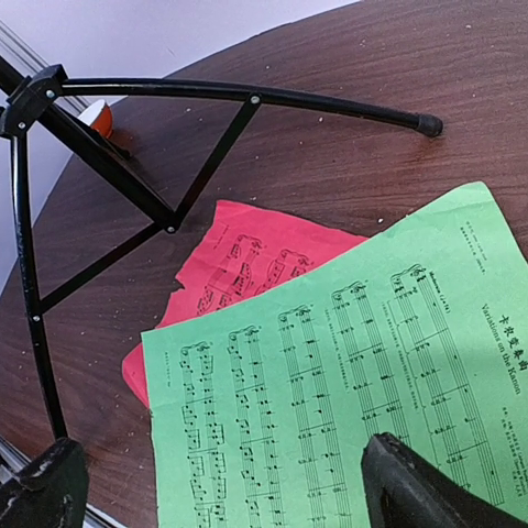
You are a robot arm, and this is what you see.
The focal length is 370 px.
> To get the green page @ 422,338 over to the black metal tripod music stand @ 31,99, would it have to go right or left in the image?
left
> which direction does the black metal tripod music stand @ 31,99 need to be dragged to reach the red paper page @ 253,248, right or left?
right
> In this wrist-camera image, is the green page @ 422,338 farther from the camera than the red paper page @ 253,248 or closer to it?
closer
> Determine whether the black metal tripod music stand @ 31,99 is down or up from the green page @ 422,338 in the image.
up
> To be placed on the red paper page @ 253,248, does the green page @ 422,338 have to go down or up in the frame?
up
> would the gripper's fingertips end up short of the black metal tripod music stand @ 31,99 after going 420 millimeters forward?
No.
